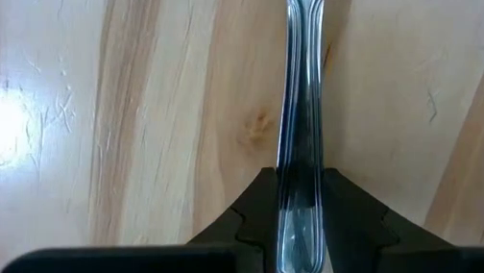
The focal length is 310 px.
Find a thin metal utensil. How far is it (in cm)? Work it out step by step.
Pixel: (300, 152)
Edge pixels: (282, 118), (320, 119)
Apparent span = sqrt((320 - 282)**2 + (119 - 118)**2) = 38 px
True span ~ 1.2 cm
Depth = focal length * true span / apparent span = 310 * 1.2 / 38 = 9.8 cm
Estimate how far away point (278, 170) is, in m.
0.098
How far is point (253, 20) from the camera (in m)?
0.090
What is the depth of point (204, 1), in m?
0.093
